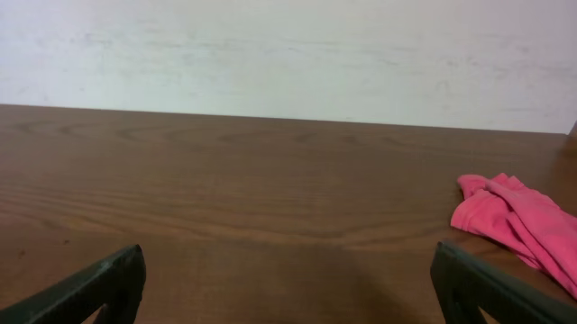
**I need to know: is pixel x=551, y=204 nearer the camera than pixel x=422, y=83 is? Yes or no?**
yes

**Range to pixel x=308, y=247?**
0.319 meters

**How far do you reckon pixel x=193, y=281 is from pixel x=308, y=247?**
0.122 meters

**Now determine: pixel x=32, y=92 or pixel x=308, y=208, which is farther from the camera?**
pixel x=32, y=92

